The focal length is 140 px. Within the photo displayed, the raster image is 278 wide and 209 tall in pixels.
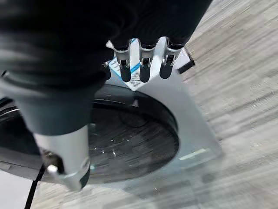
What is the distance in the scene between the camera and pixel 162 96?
23.2cm

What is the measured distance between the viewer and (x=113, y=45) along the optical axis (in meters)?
0.11

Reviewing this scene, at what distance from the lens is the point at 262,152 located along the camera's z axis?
0.45 meters

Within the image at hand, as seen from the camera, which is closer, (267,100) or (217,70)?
(267,100)

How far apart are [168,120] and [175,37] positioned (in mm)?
189

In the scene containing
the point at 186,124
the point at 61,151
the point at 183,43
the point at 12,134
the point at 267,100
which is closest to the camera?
the point at 61,151

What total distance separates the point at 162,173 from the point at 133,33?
0.60m

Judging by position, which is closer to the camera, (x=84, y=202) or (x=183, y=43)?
(x=183, y=43)

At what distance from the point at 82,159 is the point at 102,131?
16.5 centimetres

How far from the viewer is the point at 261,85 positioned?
1.735ft

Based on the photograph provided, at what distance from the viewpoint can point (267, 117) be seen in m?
0.48

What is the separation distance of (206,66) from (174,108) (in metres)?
0.58

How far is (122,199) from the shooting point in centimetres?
65.3

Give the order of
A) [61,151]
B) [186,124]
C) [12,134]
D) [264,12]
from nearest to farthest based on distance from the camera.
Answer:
[61,151], [12,134], [186,124], [264,12]

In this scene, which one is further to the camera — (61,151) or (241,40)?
(241,40)

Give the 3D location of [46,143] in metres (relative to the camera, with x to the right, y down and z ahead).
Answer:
(-0.040, 0.015, 0.065)

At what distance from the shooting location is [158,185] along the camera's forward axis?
58.5 cm

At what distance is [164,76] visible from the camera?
16.9 centimetres

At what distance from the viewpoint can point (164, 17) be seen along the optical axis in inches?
2.49

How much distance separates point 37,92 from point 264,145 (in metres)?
0.63

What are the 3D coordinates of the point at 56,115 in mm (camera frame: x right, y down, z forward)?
(-32, 2, 57)

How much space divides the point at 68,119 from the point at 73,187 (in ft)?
0.20

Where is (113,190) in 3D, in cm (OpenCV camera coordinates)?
(-9.4, 40.6, 70.1)
